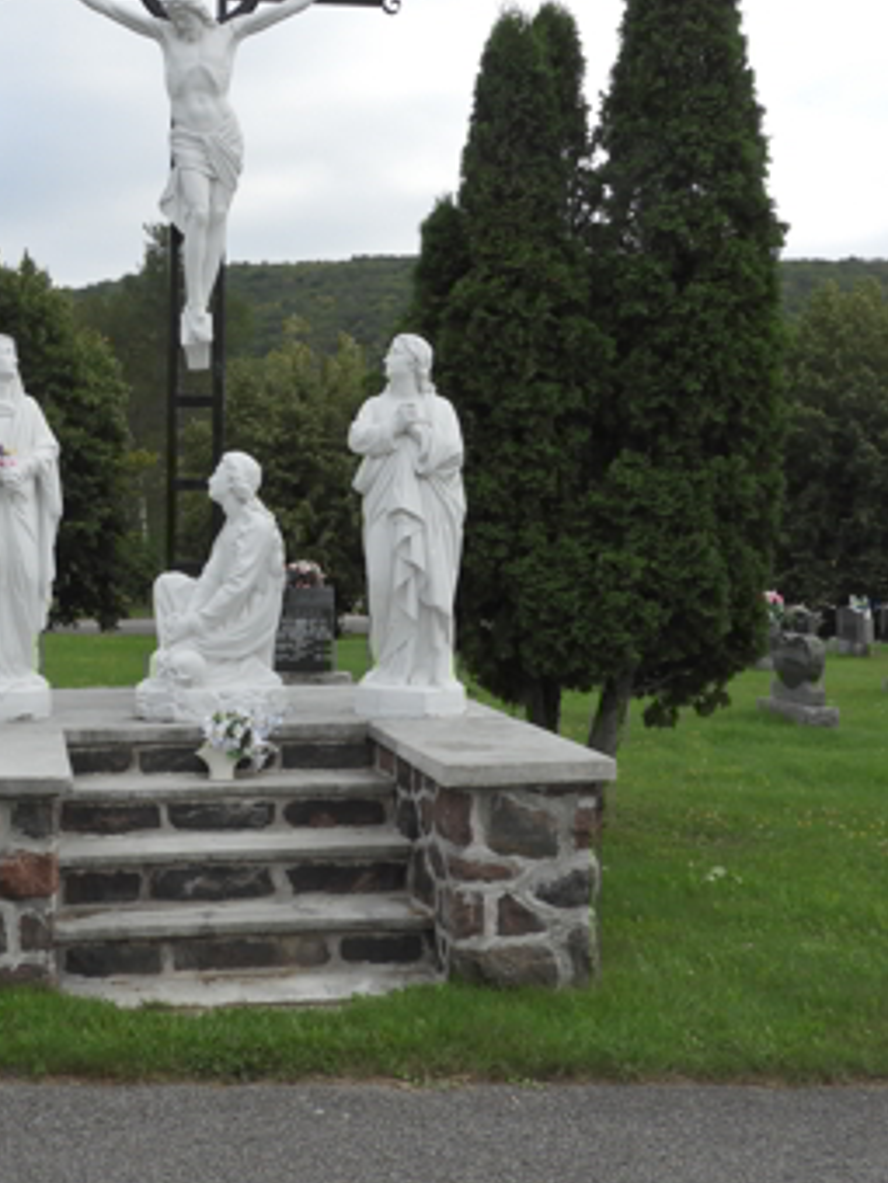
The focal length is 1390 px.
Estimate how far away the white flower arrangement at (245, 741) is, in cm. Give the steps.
Opposite edges: (203, 748), (278, 748)
Real size ≈ 32.3 cm
Size in the image = 278 - 203 = 75 px
Distance = focal length · real size / size in the image = 1390 · 32.3 / 75 = 598.6 cm
